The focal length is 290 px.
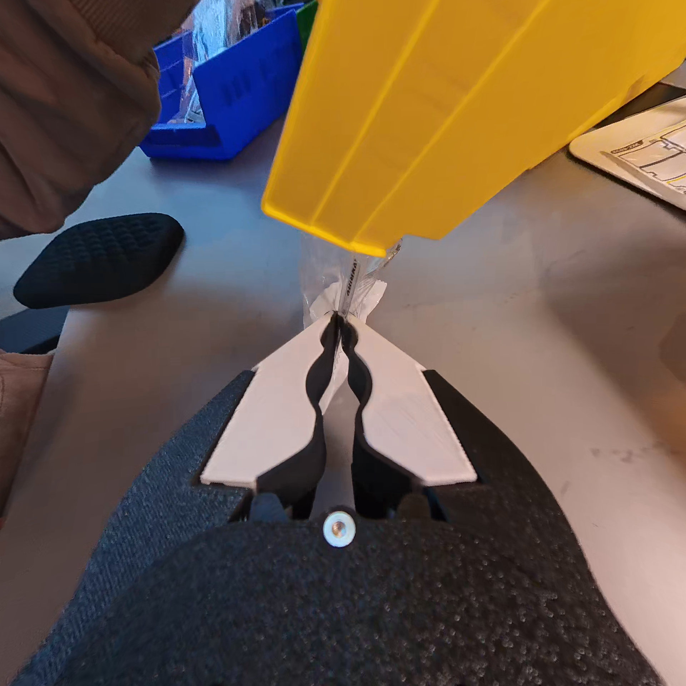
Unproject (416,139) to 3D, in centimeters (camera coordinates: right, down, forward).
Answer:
(2.5, -7.0, 9.9)

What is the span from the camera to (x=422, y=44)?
75 mm

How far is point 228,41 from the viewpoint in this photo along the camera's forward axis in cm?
46.3

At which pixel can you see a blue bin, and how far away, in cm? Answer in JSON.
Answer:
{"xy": [226, 100], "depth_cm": 38.4}

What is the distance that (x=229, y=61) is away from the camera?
1.209ft

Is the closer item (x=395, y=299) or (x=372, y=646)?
(x=372, y=646)

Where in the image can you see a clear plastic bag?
(343,276)

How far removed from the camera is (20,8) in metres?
0.14

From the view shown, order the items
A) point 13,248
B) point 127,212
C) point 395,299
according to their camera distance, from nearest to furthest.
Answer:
1. point 395,299
2. point 127,212
3. point 13,248

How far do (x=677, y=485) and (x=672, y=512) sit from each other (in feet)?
0.04

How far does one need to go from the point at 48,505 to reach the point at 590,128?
1.862 ft

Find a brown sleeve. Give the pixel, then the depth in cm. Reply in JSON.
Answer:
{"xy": [66, 93], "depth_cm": 16.7}

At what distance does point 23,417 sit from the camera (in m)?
0.23

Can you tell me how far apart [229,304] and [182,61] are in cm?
54.9

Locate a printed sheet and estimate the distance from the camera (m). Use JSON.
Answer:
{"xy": [646, 159], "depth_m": 0.251}

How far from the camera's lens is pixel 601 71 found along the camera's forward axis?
87 mm

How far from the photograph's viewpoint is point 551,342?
0.599 ft

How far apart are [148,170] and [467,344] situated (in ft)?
1.82

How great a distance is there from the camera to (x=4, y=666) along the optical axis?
14.1cm

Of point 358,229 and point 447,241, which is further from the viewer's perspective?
point 447,241

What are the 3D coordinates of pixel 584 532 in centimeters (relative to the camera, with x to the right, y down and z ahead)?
(10.9, 8.6, 13.0)
